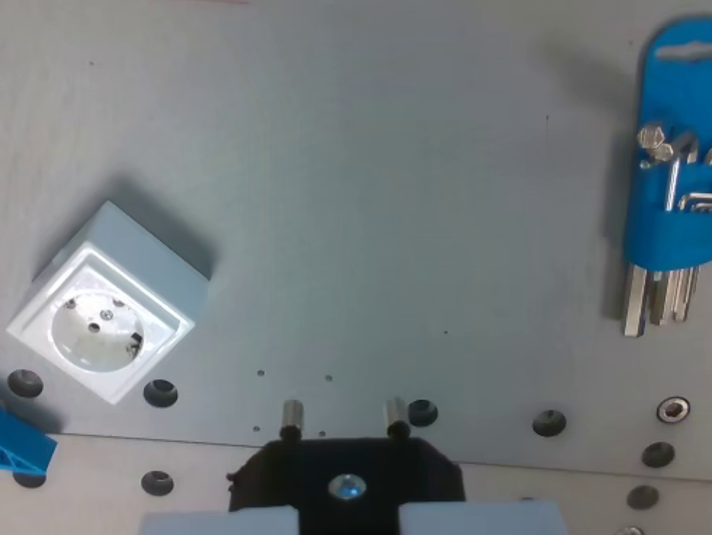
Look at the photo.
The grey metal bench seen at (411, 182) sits 41.7 cm from the camera.
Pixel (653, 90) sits 40.1 cm from the camera.
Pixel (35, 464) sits 44.5 cm from the camera.
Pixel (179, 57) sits 38.9 cm from the camera.
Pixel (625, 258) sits 43.9 cm from the camera.
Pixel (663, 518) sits 51.1 cm from the camera.
